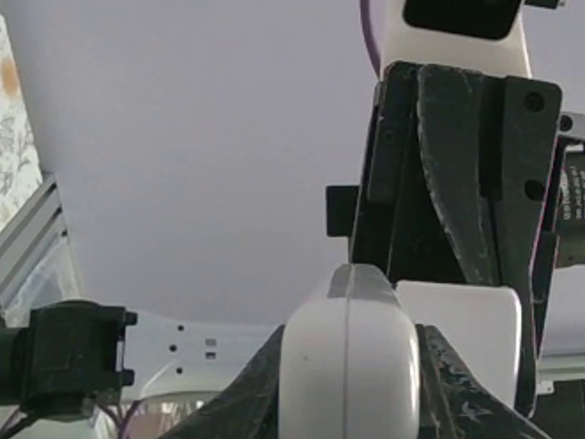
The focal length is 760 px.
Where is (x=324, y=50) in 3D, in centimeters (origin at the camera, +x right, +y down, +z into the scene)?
(3.7, -18.3, 83.3)

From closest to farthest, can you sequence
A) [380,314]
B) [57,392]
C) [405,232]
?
1. [380,314]
2. [405,232]
3. [57,392]

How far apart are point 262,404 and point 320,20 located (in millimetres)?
759

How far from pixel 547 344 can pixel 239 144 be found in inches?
18.89

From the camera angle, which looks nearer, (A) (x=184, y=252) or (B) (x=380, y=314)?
(B) (x=380, y=314)

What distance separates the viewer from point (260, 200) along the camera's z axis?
0.913 meters

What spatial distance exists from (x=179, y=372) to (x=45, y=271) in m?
0.318

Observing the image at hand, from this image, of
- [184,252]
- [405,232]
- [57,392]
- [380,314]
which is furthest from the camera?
[184,252]

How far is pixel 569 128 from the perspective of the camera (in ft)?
0.914

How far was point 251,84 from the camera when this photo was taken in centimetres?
85.3

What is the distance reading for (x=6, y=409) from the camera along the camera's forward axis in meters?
0.726

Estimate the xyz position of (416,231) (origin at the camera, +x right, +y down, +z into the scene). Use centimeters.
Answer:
(4.3, 0.4, 25.9)

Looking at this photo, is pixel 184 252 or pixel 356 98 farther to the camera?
pixel 184 252

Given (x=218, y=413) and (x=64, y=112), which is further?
(x=64, y=112)

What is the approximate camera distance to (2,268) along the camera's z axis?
758 millimetres

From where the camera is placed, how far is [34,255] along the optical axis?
0.836 meters

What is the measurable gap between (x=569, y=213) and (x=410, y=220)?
11.4cm

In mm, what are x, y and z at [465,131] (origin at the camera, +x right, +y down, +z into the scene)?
(58, -29, 250)

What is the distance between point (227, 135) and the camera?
87.9cm

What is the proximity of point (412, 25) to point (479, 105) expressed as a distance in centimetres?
4.8

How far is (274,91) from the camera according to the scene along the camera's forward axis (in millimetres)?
855

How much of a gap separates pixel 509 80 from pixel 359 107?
60.6 cm

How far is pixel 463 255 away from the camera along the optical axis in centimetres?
22.5
